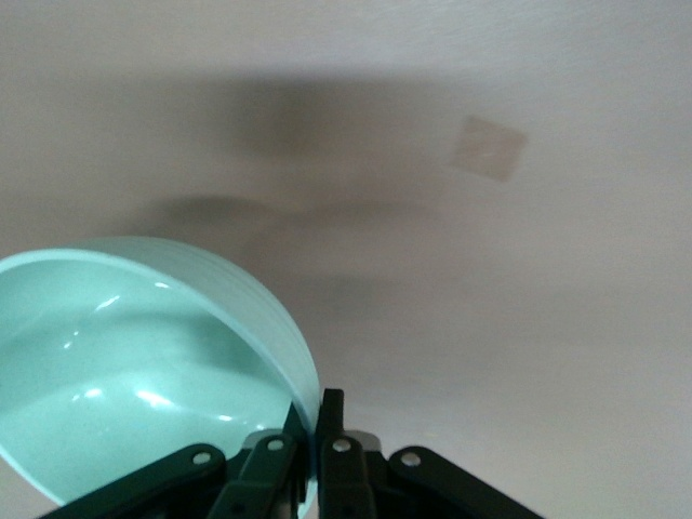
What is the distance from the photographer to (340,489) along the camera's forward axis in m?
0.09

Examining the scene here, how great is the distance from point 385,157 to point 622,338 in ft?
0.55

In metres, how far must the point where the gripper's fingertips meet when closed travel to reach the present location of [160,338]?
0.08

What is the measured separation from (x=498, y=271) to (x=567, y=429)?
130 millimetres

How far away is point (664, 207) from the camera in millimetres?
196

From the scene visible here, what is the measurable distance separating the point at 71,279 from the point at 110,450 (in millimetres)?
73

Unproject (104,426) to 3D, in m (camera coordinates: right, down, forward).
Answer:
(-0.101, 0.068, 0.171)

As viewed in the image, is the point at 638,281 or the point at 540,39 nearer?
the point at 540,39

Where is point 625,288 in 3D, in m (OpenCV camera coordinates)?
(0.145, 0.014, 0.218)

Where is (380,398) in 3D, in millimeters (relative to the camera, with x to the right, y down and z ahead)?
(20, 87, 266)

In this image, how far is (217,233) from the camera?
21.9 cm

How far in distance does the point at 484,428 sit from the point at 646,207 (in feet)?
0.54

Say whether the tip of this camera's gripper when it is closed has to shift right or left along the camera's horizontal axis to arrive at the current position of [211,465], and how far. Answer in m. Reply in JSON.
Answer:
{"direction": "left", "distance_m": 0.025}

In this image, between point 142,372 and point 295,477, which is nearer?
point 295,477

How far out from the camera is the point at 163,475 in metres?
0.10

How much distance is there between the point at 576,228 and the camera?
0.20 meters

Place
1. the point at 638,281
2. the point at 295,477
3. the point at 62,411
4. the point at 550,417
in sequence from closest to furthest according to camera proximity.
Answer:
the point at 295,477, the point at 62,411, the point at 638,281, the point at 550,417

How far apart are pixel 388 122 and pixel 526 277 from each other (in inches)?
4.24

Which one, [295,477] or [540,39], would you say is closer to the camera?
[295,477]

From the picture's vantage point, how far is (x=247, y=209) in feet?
0.69

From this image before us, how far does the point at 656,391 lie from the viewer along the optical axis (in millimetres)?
248

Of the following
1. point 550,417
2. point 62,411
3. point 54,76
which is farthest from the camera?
point 550,417

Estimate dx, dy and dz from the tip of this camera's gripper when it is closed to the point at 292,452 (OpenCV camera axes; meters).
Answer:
(-0.005, -0.007, -0.049)

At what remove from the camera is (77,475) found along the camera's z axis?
0.16 m

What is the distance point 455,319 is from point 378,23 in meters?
0.15

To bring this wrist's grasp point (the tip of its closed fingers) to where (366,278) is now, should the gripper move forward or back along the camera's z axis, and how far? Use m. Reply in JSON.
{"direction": "forward", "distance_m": 0.062}

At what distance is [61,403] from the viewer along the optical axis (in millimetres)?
163
